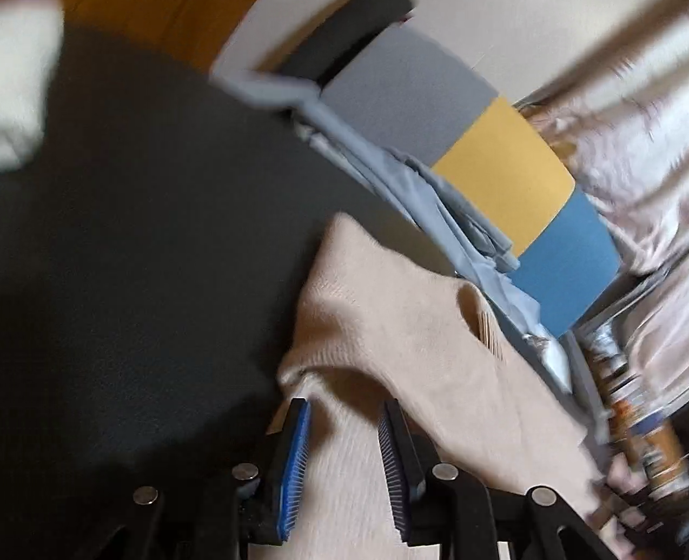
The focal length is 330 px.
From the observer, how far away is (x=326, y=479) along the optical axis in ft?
0.36

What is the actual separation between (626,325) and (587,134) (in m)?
0.85

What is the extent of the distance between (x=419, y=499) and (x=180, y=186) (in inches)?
8.70

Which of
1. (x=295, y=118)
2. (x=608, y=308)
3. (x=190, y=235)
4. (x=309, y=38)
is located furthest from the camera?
(x=608, y=308)

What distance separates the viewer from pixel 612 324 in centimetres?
112.2

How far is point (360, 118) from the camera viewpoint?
85.2 cm

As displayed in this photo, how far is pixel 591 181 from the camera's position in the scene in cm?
91.1

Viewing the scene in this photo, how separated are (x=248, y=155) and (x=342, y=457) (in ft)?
0.92

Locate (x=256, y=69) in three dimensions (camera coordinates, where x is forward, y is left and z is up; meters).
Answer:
(1.071, 0.331, 0.824)

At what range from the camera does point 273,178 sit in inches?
11.58

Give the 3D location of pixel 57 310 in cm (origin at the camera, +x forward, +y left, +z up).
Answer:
(9.7, 11.6, -0.8)

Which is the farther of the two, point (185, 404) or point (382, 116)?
point (382, 116)

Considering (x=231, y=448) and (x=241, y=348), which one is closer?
(x=231, y=448)

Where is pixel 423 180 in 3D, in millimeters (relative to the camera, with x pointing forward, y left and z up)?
(837, -205, 264)

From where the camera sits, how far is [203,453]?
0.334 ft

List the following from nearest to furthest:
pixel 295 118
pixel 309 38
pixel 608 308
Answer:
1. pixel 295 118
2. pixel 309 38
3. pixel 608 308

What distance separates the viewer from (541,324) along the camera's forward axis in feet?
3.21

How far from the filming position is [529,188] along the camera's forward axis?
2.834 ft

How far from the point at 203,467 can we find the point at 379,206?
381 mm

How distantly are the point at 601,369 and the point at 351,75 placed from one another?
59.74 inches

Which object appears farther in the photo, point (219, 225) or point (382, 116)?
point (382, 116)

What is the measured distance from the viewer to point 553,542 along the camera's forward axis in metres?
0.04

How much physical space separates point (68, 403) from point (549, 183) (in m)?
1.12
